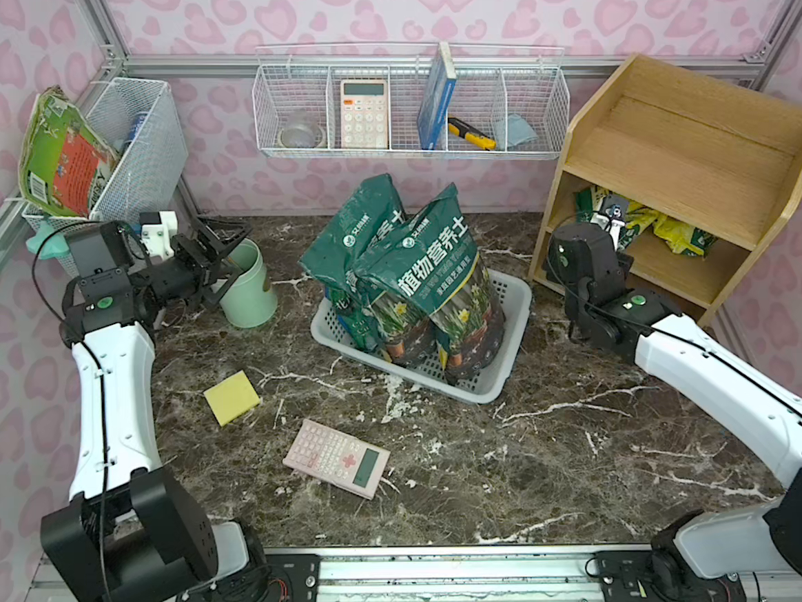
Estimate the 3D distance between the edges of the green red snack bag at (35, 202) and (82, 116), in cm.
16.3
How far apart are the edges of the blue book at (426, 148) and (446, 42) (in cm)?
18.5
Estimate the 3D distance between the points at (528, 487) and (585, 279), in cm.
40.9
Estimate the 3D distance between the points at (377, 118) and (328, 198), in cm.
33.8
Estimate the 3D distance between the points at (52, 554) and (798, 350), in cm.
110.3
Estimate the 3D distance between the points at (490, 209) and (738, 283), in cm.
57.0
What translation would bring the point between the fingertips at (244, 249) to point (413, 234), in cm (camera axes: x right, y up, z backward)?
25.1, 2.5, -7.4
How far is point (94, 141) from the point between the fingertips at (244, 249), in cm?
30.9
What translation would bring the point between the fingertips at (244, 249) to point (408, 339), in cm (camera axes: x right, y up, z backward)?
24.3, -15.4, -11.9
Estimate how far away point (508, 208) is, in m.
1.250
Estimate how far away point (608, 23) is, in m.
0.936
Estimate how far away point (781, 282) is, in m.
0.969
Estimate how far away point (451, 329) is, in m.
0.837
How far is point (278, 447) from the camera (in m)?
0.877
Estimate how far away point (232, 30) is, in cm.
93.7
